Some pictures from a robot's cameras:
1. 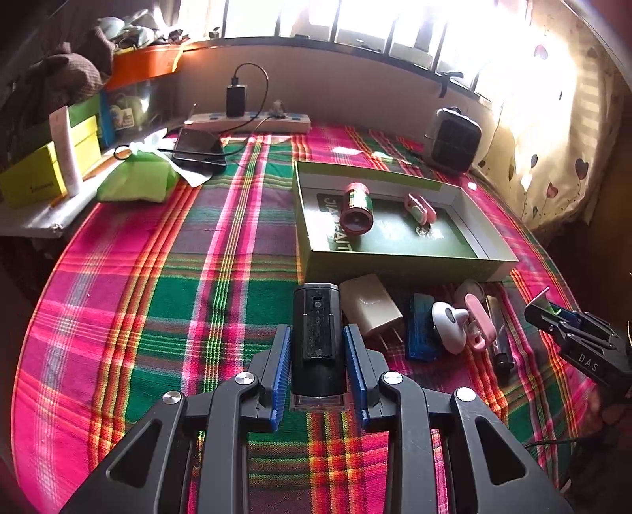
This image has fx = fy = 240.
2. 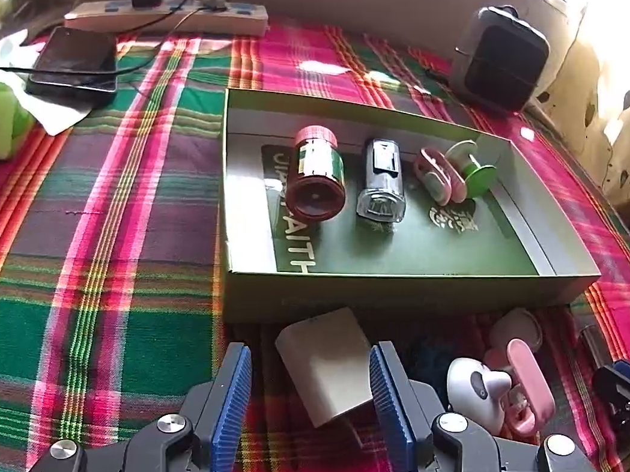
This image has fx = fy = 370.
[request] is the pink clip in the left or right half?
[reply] Right
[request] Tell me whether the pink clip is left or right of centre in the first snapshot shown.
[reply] Right
